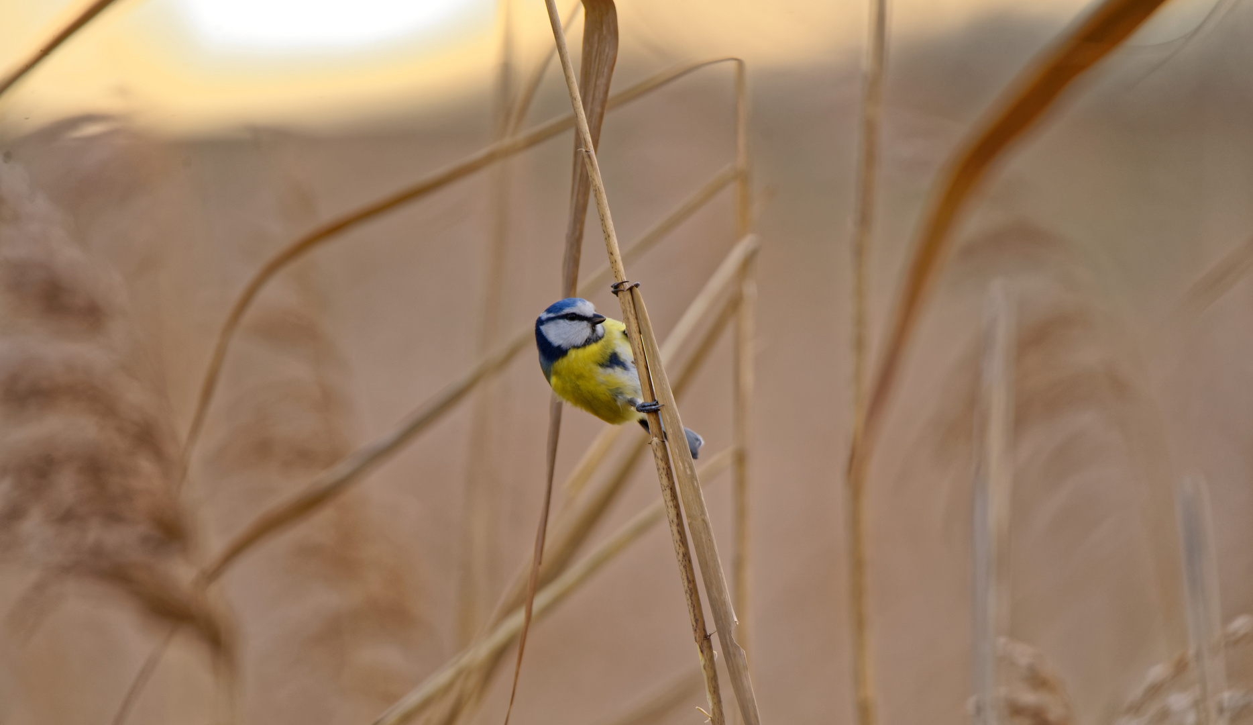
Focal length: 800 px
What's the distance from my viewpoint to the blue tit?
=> It's roughly 339 mm from the lens.
